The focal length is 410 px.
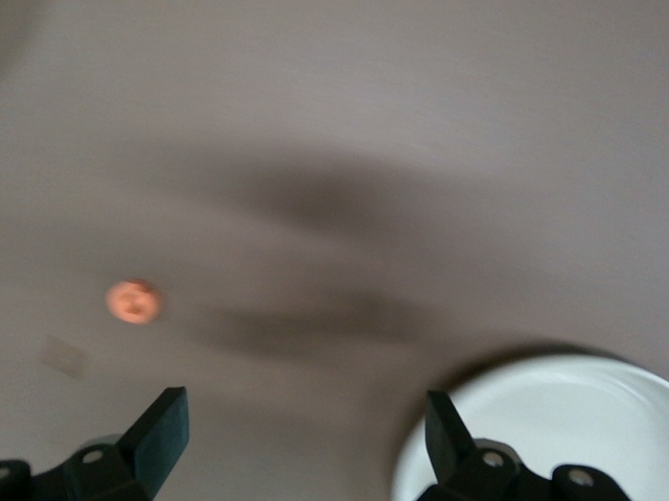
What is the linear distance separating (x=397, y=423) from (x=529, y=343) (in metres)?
0.10

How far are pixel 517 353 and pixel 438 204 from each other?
10.8cm

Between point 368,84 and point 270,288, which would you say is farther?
point 270,288

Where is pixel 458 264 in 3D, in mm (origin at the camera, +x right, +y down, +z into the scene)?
(72, 7, 240)

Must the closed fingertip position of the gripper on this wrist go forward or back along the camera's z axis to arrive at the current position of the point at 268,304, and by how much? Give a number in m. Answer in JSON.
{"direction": "forward", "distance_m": 0.088}

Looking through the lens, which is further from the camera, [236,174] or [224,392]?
[224,392]

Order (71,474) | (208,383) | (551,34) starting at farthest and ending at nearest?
1. (208,383)
2. (551,34)
3. (71,474)

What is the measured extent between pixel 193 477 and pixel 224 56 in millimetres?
280

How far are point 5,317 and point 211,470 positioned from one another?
17.2cm

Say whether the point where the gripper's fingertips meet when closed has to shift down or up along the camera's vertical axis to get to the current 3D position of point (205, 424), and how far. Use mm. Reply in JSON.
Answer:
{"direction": "down", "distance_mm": 59}

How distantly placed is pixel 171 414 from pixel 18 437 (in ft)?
0.79

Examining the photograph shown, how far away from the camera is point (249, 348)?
0.854ft

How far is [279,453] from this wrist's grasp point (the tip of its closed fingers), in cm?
14.3

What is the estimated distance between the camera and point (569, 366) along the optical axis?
0.791ft

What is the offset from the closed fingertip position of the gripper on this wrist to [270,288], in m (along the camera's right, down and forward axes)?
(-0.030, -0.037, 0.086)

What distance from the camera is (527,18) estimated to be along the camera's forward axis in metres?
0.21

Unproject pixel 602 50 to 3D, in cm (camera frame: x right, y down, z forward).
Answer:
(13.8, -10.5, 20.9)

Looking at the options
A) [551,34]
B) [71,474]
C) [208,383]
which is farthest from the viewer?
[208,383]

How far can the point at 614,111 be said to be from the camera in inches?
8.48

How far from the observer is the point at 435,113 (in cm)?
22.0

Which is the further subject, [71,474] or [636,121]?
[636,121]

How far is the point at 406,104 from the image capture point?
220 millimetres

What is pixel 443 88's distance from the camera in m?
0.22

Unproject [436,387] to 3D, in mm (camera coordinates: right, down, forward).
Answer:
(64, 88, 260)

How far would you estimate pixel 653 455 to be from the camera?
259mm

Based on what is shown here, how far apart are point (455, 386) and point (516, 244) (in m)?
0.10

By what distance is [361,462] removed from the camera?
277mm
